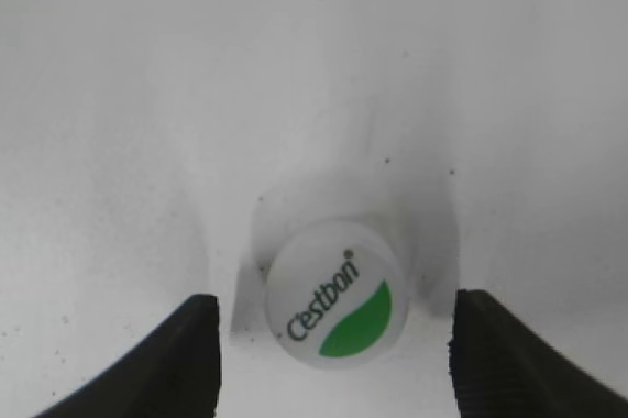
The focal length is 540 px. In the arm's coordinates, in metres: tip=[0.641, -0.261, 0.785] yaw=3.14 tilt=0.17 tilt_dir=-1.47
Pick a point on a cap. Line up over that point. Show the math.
Cap: at (335, 303)
Going straight down, the gripper lands at: (339, 334)
Offset right in the picture ≈ -0.001 m
Offset up in the picture ≈ 0.013 m
Picture right, in the arm's axes = (cos(yaw), sin(yaw)) = (cos(3.14), sin(3.14)) = (-1.000, 0.002)
Picture up, in the arm's axes = (-sin(yaw), cos(yaw)) = (-0.002, -1.000)
Move = offset right × picture right + offset up × picture up = -0.001 × (-1.000, 0.002) + 0.013 × (-0.002, -1.000) = (0.001, -0.013) m
New position = tip + move = (0.641, -0.261) + (0.001, -0.013) = (0.642, -0.274) m
Distance to move = √(0.001² + (-0.013)²) = 0.013 m
Lined up before the move (within 0.02 m)? 0.013 < 0.02, so yes
